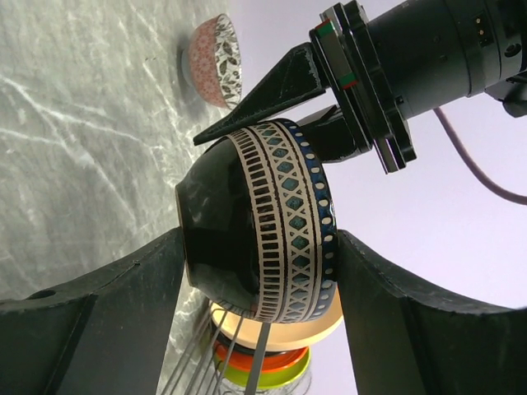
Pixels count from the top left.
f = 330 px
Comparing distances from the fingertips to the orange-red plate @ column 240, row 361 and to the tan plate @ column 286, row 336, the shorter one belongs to the tan plate.
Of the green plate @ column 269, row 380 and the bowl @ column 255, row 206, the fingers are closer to the bowl.
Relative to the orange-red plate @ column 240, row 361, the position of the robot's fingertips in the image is higher.
